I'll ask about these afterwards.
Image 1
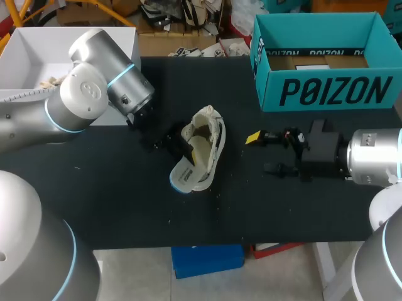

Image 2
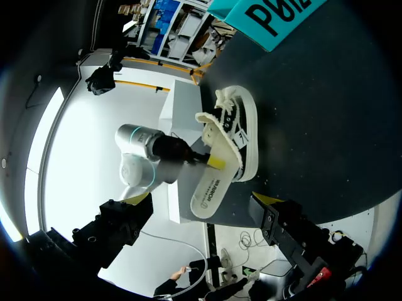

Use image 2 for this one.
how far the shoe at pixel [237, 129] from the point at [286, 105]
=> Estimated: 12.3 cm.
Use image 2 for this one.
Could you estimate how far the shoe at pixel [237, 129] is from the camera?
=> Depth: 28.2 cm.
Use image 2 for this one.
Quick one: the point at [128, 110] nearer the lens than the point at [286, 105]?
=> No
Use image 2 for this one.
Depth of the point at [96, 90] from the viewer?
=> I'd estimate 108.1 cm.
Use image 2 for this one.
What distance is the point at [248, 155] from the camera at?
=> The depth is 28.0 cm.
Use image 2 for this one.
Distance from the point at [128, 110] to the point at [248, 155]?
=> Around 182.6 cm, point to point.
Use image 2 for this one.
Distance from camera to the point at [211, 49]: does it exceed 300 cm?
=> No
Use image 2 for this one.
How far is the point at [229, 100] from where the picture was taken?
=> 30.5 cm or so.
